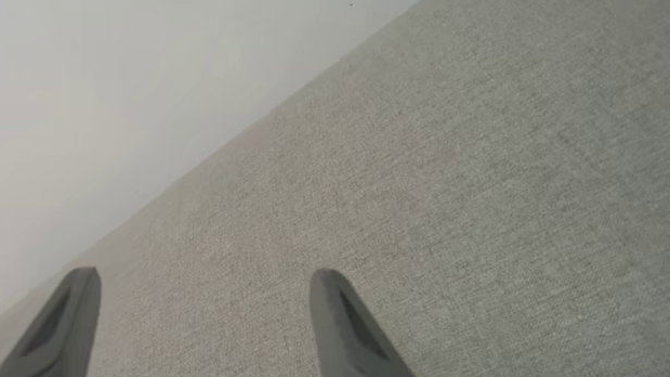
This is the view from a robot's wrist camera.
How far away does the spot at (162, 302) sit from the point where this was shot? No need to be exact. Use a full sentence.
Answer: The spot at (162, 302) sits 30 cm from the camera.
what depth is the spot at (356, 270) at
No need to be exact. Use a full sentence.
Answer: From the viewpoint of this photo, the spot at (356, 270) is 24 cm away.
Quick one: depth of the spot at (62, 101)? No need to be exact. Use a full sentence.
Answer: Looking through the camera, the spot at (62, 101) is about 53 cm away.
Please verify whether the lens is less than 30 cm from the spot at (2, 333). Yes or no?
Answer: No.
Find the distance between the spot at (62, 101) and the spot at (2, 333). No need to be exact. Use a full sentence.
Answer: In the real scene, the spot at (62, 101) and the spot at (2, 333) are separated by 25 cm, point to point.
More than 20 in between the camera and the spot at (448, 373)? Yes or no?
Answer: No.
